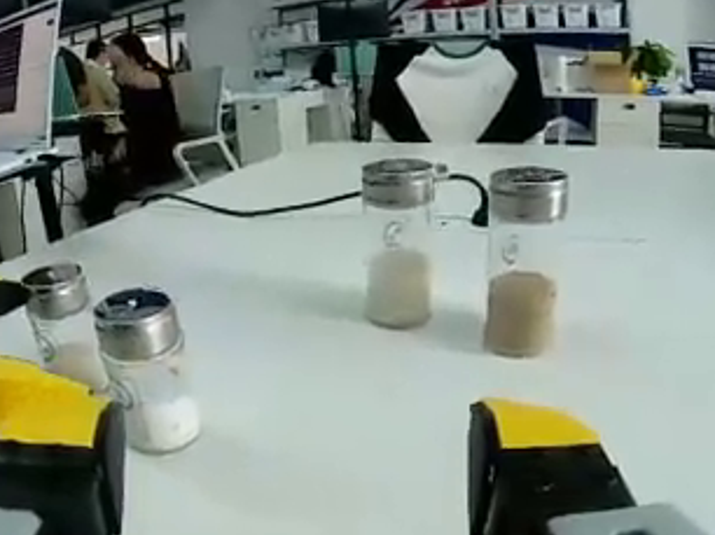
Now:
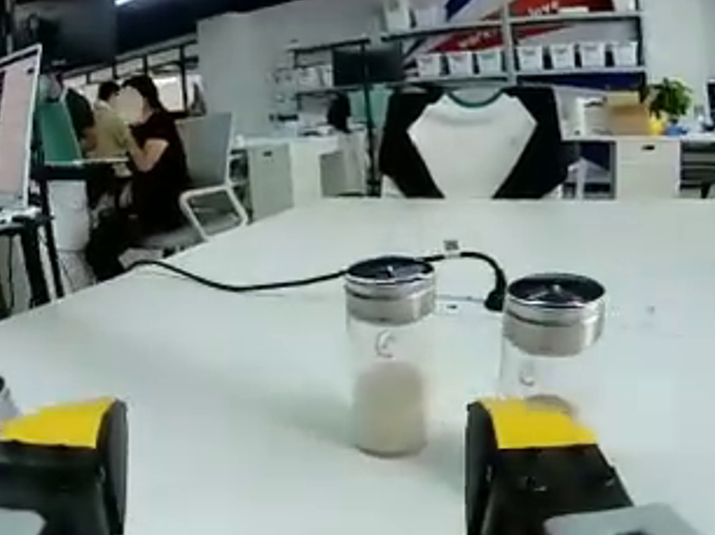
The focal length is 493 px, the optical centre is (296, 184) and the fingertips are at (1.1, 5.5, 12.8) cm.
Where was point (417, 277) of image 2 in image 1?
[420, 169]
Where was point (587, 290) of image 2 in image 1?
[556, 174]
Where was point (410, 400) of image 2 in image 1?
[416, 281]
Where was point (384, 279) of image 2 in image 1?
[390, 170]
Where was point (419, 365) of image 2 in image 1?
[423, 252]
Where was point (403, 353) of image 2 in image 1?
[409, 242]
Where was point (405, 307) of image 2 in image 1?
[410, 192]
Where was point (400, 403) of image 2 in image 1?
[408, 283]
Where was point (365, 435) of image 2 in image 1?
[377, 311]
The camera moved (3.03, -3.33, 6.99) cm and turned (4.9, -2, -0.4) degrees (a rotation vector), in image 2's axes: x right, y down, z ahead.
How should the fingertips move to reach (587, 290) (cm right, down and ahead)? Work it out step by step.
In image 1: (556, 174)
Lens distortion: too large to triangulate
Depth ≈ 21.0 cm
Right of the camera ≈ 14.5 cm
Down from the camera ≈ 5.3 cm
Offset = (right, down, depth) − fingertips = (14.5, 5.3, 21.0) − (1.1, 5.5, 12.8) = (13.4, -0.2, 8.2) cm
Between the fingers? no
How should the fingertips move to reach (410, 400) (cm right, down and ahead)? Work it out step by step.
In image 1: (416, 281)
Lens distortion: too large to triangulate
Depth ≈ 27.3 cm
Right of the camera ≈ 6.9 cm
Down from the camera ≈ 13.2 cm
Offset = (right, down, depth) − fingertips = (6.9, 13.2, 27.3) − (1.1, 5.5, 12.8) = (5.8, 7.7, 14.5) cm
Between the fingers? no
